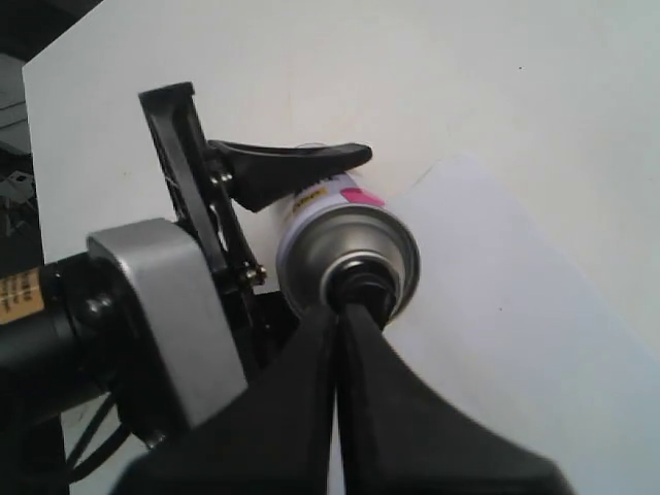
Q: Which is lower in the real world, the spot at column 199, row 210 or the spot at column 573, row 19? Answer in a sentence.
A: The spot at column 573, row 19 is lower.
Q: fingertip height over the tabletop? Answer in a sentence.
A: The tips are 9.0in up.
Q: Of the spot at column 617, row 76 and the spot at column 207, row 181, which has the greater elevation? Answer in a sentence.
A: The spot at column 207, row 181 is higher.
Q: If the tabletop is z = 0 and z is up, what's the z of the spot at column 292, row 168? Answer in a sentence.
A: It's 5.9in up.
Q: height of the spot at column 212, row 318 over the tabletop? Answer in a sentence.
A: It's 7.2in up.
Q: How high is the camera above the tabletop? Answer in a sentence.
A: It's 13.4in up.
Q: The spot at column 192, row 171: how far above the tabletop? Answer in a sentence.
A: It's 7.0in up.
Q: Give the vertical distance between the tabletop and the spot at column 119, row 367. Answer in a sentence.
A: Its height is 7.1in.
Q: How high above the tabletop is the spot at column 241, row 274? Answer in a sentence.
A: Its height is 5.5in.
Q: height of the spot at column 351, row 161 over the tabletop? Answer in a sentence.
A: It's 4.9in up.
